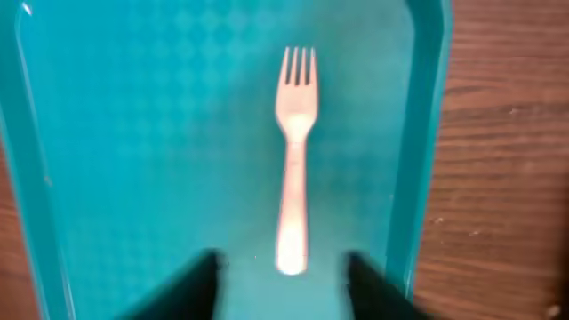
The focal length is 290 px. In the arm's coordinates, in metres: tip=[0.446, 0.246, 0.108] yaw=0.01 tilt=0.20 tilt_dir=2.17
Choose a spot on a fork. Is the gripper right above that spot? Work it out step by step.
Fork: at (293, 160)
Spot straight below the gripper: (299, 173)
Error right in the picture: about -0.004 m
Error up in the picture: about 0.010 m
Picture right, in the arm's axes = (cos(yaw), sin(yaw)) = (cos(0.01), sin(0.01)) = (1.000, 0.010)
Picture up, in the arm's axes = (-sin(yaw), cos(yaw)) = (-0.010, 1.000)
Move = error right * picture right + error up * picture up = -0.004 * (1.000, 0.010) + 0.010 * (-0.010, 1.000) = (-0.004, 0.010) m
New position = tip + move = (0.446, 0.246) + (-0.004, 0.010) = (0.442, 0.256) m
Length of the move = sqrt((-0.004)^2 + 0.010^2) = 0.011 m
Lined up (within 0.02 m)? 0.011 < 0.02, so yes
